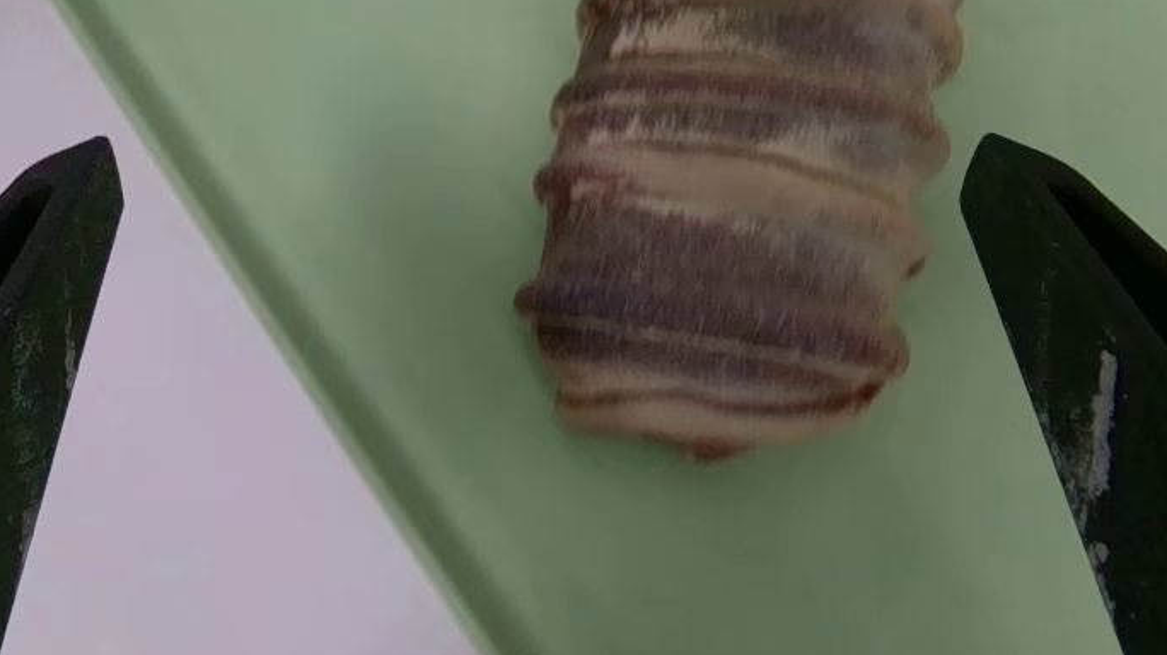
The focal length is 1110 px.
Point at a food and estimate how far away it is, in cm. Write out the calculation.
Location: (748, 130)
Edges: (579, 28), (929, 96)
Apparent span = sqrt((929 - 579)^2 + (96 - 28)^2) = 357 px
True span: about 6.3 cm
Distance from the camera = focal length * true span / apparent span = 1110 * 6.3 / 357 = 19.6 cm
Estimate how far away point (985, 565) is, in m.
0.197
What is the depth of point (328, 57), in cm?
25.0
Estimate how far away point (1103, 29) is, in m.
0.219
